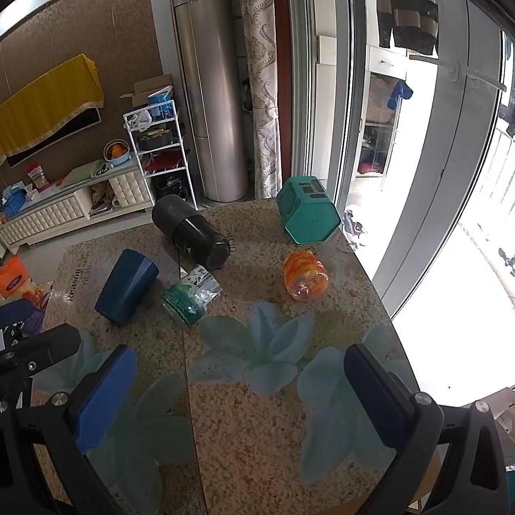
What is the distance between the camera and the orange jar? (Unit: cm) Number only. 34.2
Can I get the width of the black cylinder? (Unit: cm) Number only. 7.1
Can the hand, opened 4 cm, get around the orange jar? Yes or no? no
